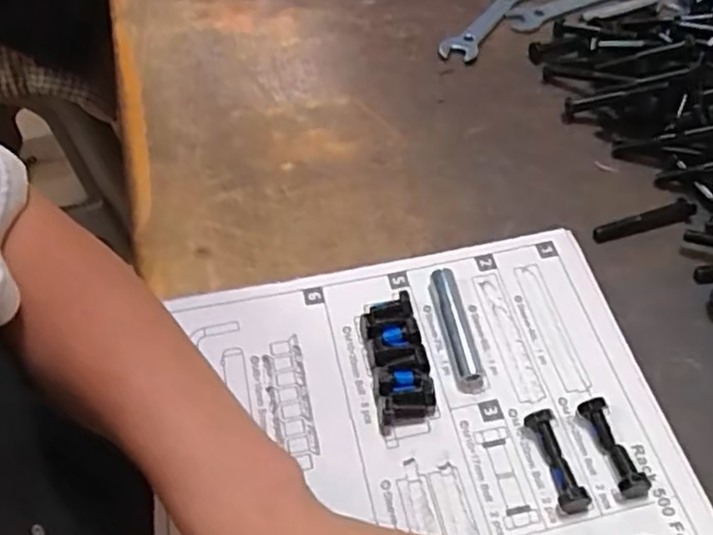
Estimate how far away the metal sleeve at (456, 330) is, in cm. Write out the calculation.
Endpoints: (438, 269), (475, 392)
Real size ≈ 7.8 cm
Size in the image = √((475 − 438)² + (392 − 269)²) = 128 px
Focal length ≈ 670 px
Depth = focal length × real size / size in the image = 670 × 7.8 / 128 = 40.8 cm
